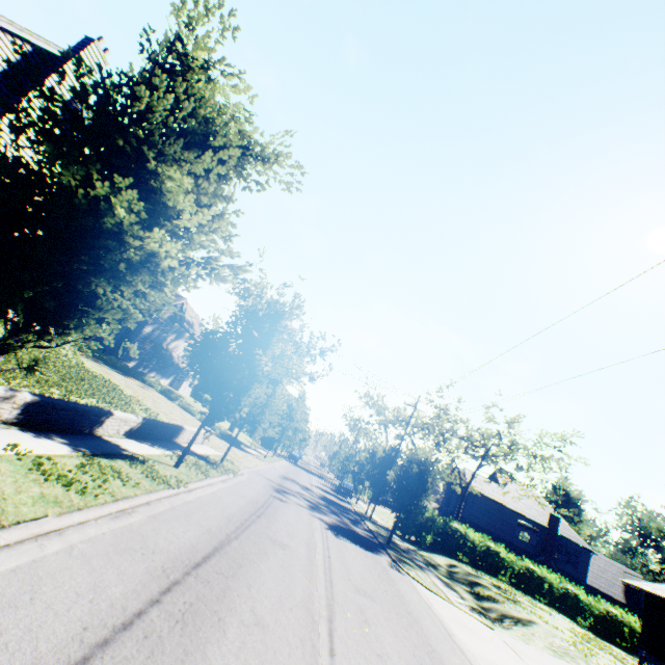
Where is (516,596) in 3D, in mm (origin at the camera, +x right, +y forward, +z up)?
(12740, 22969, -18267)

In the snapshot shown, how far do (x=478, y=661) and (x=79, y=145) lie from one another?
13.5m

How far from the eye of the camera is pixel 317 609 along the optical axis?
680 centimetres

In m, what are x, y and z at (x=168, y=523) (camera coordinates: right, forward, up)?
(-3.51, 7.13, -4.09)

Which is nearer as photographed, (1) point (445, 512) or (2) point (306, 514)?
(2) point (306, 514)

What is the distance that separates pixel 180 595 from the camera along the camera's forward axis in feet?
16.1

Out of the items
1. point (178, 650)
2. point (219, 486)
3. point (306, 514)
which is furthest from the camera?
point (306, 514)

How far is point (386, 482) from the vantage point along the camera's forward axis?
31562mm

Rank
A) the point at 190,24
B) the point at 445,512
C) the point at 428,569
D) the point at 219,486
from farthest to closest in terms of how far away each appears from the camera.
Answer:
the point at 445,512, the point at 428,569, the point at 219,486, the point at 190,24

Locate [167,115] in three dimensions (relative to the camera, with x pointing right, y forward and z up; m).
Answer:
(-2.34, 4.73, 3.08)

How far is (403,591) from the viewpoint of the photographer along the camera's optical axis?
38.3ft

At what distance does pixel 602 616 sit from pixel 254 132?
146 ft

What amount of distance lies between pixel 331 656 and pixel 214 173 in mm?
7494

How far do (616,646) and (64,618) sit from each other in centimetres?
4201

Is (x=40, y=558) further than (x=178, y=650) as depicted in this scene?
Yes

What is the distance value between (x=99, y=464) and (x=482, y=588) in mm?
23306

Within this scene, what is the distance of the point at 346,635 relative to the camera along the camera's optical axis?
6367 millimetres

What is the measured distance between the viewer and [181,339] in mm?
41688

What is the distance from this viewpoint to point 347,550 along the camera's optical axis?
13375 millimetres

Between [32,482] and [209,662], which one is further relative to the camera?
[32,482]

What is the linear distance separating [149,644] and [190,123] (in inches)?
234

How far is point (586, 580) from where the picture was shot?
38438mm

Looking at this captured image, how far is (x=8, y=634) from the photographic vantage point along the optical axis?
304 centimetres
